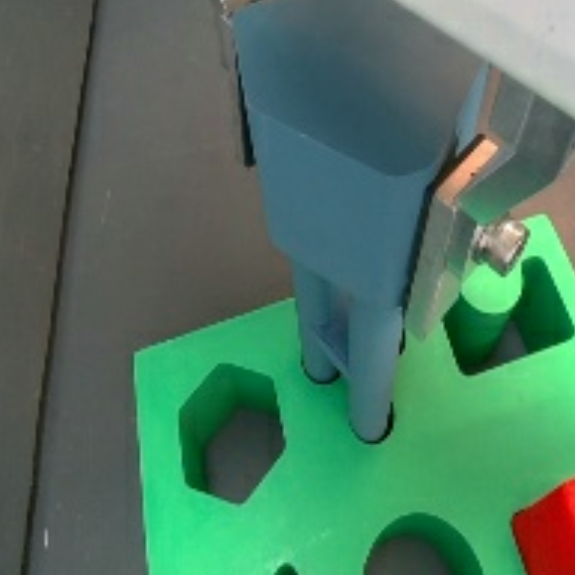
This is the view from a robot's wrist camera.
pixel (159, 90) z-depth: 0.387 meters
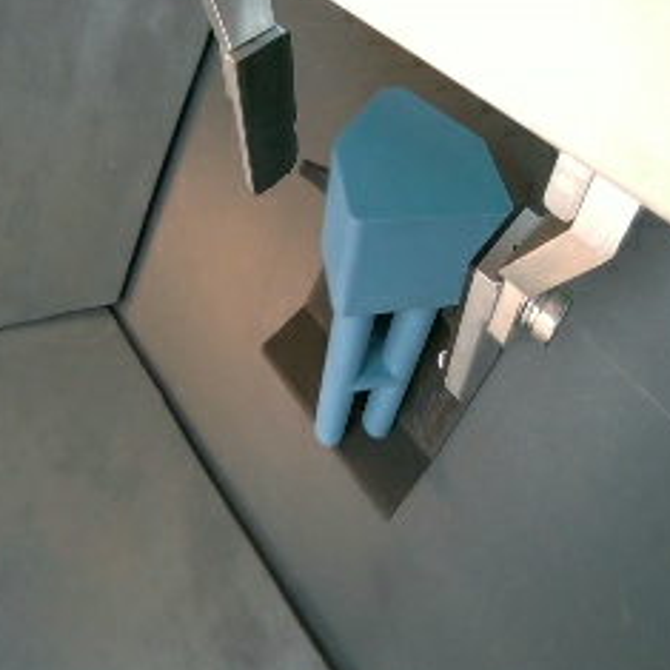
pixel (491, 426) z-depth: 0.267 meters
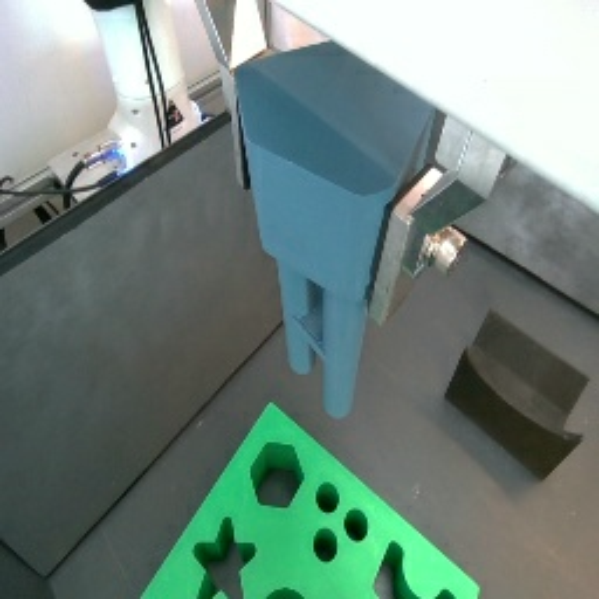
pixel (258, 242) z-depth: 0.493 meters
